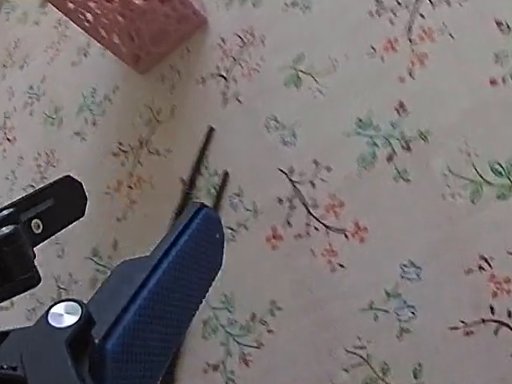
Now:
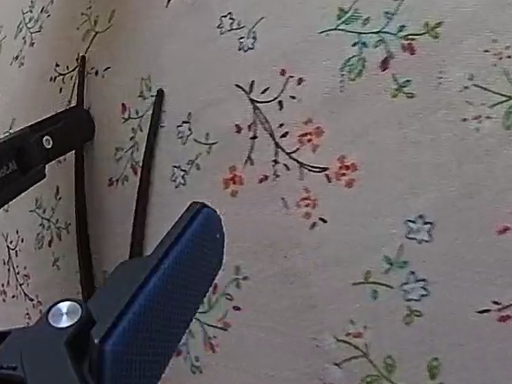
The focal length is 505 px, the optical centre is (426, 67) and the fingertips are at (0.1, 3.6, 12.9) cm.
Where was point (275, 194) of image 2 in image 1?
[306, 247]
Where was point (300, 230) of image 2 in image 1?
[324, 273]
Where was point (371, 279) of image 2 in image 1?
[373, 306]
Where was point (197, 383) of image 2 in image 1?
out of view
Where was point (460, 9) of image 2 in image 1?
[443, 121]
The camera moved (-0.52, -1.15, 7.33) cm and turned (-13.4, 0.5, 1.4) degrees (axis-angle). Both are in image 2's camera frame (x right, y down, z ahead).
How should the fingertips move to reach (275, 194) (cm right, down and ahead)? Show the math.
In image 1: (306, 247)
Lens distortion: too large to triangulate
Estimated depth ≈ 16.8 cm
Right of the camera ≈ -5.3 cm
Down from the camera ≈ 4.5 cm
Offset = (right, down, depth) − fingertips = (-5.3, 4.5, 16.8) − (0.1, 3.6, 12.9) = (-5.4, 0.9, 3.9) cm
Is that point where the fingertips would close? no
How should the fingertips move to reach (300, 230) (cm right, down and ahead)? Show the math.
In image 1: (324, 273)
Lens distortion: too large to triangulate
Estimated depth ≈ 16.2 cm
Right of the camera ≈ -4.3 cm
Down from the camera ≈ 5.6 cm
Offset = (right, down, depth) − fingertips = (-4.3, 5.6, 16.2) − (0.1, 3.6, 12.9) = (-4.4, 2.0, 3.3) cm
Is that point where the fingertips would close? no
